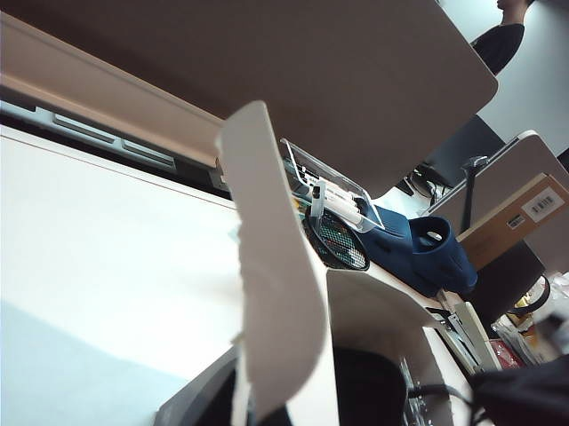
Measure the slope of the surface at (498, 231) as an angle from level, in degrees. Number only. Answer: 90
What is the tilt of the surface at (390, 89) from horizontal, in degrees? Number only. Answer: 88
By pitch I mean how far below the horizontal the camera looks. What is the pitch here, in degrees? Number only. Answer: 26
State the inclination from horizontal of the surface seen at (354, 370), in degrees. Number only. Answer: 54
